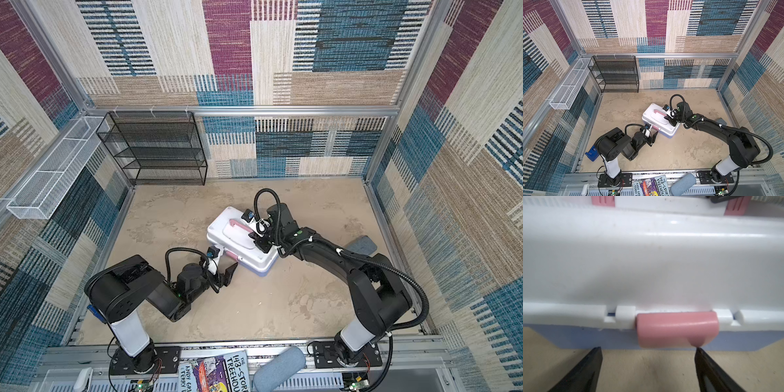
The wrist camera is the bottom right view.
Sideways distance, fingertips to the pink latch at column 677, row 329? 18 mm to the right
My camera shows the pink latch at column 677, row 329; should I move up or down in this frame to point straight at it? Up
